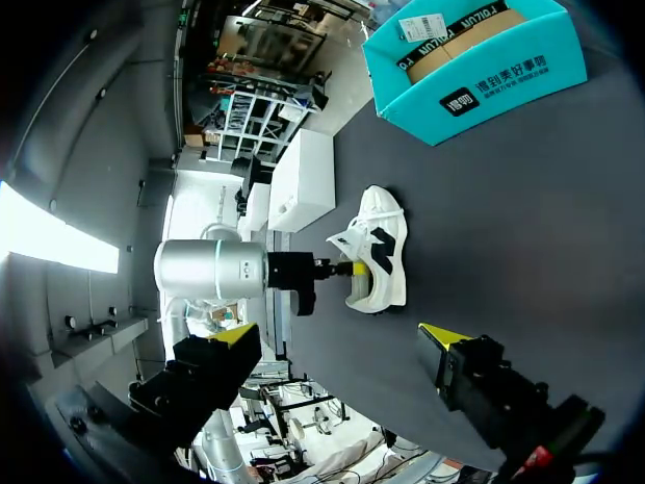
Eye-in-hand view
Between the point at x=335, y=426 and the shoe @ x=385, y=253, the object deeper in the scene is the point at x=335, y=426.
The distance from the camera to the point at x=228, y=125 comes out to 333 cm.
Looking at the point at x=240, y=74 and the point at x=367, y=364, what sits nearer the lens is the point at x=367, y=364.
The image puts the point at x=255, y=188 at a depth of 173 cm.
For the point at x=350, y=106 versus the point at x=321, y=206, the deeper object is the point at x=350, y=106.
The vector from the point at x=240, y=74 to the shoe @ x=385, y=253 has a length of 348 cm.
